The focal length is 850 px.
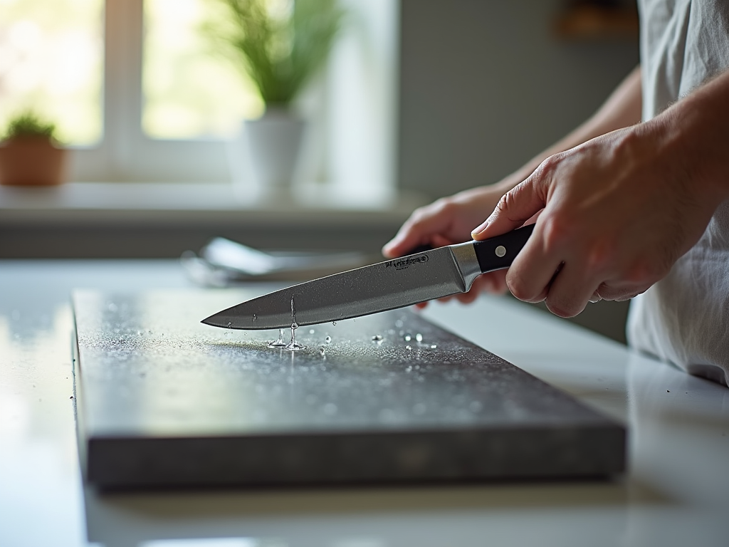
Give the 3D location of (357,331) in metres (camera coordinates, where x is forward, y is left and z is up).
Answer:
(0.80, 0.01, -0.05)

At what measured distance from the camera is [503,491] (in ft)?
1.60

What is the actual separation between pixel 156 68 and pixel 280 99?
17.9 inches

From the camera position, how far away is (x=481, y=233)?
69cm

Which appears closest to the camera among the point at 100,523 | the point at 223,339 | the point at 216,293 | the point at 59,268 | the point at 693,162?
the point at 100,523

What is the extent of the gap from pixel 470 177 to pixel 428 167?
119 millimetres

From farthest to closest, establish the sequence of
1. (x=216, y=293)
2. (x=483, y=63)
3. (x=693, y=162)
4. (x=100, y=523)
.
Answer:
(x=483, y=63)
(x=216, y=293)
(x=693, y=162)
(x=100, y=523)

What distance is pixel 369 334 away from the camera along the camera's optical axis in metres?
0.79

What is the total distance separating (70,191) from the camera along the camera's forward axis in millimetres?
2262

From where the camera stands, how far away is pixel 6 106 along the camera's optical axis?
236cm

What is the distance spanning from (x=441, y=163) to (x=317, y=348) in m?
1.53

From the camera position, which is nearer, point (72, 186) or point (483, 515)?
point (483, 515)

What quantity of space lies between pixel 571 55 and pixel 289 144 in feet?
2.52

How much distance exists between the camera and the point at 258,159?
2.27 m

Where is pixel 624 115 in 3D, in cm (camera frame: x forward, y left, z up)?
(101, -31, 19)

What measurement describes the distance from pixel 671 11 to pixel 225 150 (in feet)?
6.33

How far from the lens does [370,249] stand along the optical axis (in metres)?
2.18

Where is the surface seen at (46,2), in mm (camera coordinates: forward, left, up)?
(2371, 886, 755)

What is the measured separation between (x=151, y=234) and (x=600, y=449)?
173cm

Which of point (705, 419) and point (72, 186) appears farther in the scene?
point (72, 186)

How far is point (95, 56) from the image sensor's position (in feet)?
8.00

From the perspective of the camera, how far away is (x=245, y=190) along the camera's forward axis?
93.0 inches

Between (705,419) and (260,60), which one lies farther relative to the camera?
(260,60)
